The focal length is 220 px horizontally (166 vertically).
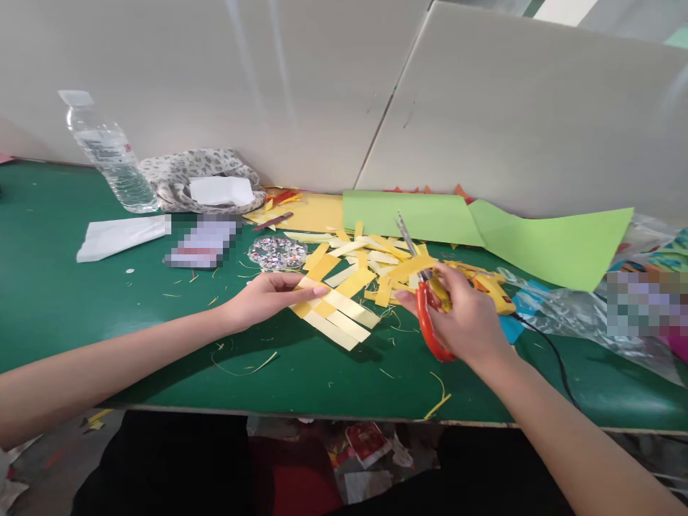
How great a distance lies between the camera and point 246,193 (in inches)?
17.63

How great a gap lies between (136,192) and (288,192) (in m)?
0.316

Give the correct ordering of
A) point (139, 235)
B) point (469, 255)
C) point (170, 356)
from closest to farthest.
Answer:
point (170, 356) < point (139, 235) < point (469, 255)

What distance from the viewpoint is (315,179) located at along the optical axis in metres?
0.596

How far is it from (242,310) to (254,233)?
0.236 meters

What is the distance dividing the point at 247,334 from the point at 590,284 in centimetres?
60.1

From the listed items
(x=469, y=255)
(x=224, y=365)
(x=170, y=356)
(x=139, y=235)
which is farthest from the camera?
(x=469, y=255)

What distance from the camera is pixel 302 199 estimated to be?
1.774 ft

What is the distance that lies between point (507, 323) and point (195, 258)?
0.491 metres

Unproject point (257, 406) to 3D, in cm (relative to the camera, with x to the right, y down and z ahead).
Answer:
(-8.5, 19.4, 21.3)

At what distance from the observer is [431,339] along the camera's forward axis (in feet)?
0.702

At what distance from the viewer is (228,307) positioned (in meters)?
0.220

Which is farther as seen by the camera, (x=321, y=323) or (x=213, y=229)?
(x=213, y=229)

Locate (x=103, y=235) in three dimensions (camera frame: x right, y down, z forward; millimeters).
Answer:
(-401, -49, 314)

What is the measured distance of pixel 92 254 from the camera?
28.4cm

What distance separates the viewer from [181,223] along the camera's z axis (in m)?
0.370

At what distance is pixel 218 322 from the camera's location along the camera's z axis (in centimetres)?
20.4

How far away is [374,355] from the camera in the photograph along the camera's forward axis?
28.2 cm

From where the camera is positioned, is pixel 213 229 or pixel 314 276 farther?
pixel 213 229

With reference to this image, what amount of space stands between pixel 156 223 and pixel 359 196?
0.460m

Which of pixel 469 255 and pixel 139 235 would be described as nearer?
pixel 139 235

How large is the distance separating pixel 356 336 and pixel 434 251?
0.334 m

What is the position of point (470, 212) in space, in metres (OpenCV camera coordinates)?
(0.297, -0.145, 0.595)
